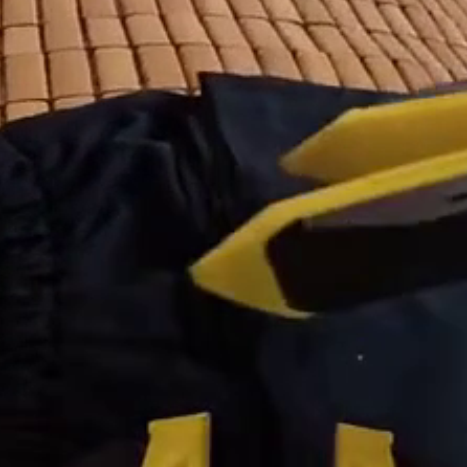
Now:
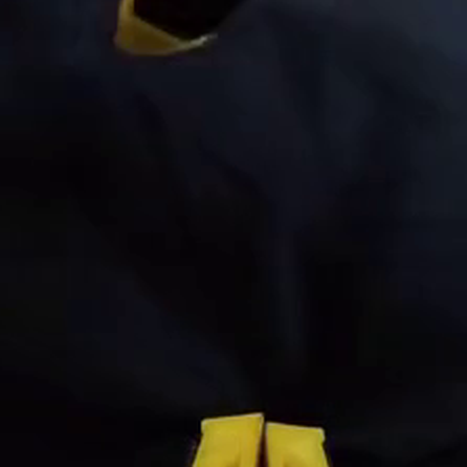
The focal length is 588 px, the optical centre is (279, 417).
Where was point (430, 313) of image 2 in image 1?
out of view
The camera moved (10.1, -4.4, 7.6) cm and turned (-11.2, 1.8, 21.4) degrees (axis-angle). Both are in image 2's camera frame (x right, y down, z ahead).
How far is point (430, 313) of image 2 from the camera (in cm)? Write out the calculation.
Same point in image 1: out of view, so can't triangulate
Depth ≈ 16.9 cm
